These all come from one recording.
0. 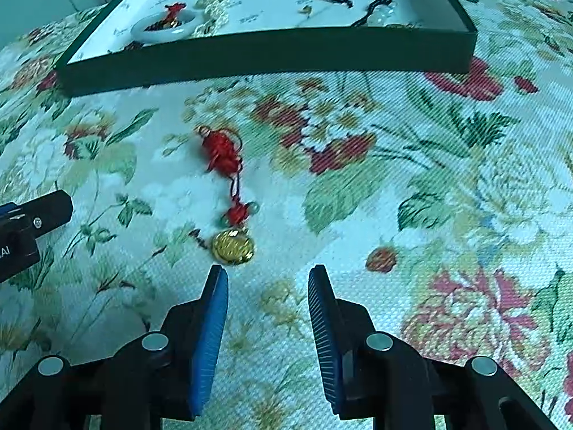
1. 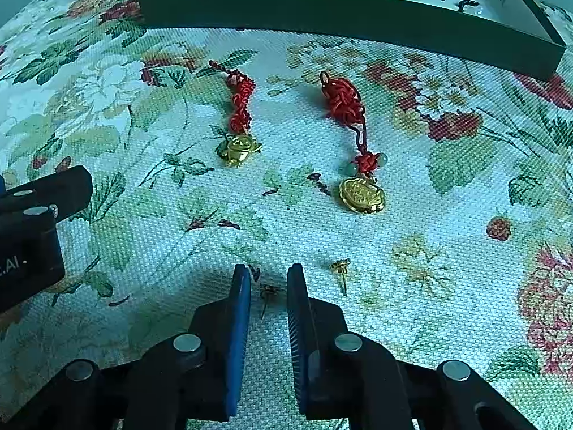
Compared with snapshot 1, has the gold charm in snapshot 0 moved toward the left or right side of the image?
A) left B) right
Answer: A
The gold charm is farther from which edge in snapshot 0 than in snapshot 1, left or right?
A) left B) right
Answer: B
